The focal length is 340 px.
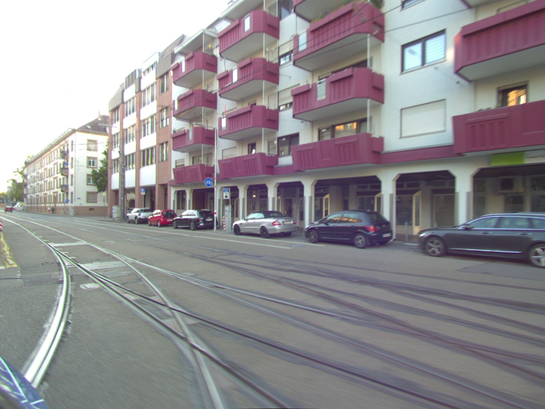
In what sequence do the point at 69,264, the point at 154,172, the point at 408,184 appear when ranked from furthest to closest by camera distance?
the point at 154,172, the point at 408,184, the point at 69,264

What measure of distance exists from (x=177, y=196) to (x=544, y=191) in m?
28.0

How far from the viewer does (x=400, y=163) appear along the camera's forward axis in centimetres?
1481

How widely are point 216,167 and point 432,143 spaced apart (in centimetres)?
1679

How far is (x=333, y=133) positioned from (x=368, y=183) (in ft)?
14.9

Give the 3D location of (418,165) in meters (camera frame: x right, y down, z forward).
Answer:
(6.15, -1.62, 14.24)

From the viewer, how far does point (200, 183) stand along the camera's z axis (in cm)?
2817

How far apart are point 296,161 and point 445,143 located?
24.0 ft

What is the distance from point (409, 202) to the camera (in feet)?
60.2

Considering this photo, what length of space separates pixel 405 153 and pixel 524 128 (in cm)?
439

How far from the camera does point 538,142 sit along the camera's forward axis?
10.2m

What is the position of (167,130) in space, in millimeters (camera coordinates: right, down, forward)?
(-10224, -7015, 33394)

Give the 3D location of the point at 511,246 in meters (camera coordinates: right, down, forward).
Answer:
(6.84, 1.17, 9.60)

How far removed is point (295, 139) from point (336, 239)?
11197 mm

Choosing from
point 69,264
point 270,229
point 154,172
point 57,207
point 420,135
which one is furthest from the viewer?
point 57,207

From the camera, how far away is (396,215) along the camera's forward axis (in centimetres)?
1528

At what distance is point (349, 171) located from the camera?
16.9m

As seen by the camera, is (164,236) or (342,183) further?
(342,183)

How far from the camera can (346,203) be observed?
2276 centimetres

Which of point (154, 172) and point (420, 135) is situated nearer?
point (420, 135)

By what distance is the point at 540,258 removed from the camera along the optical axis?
9.08 metres

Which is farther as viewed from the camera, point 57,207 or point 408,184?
point 57,207

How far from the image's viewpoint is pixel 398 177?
15.2 m
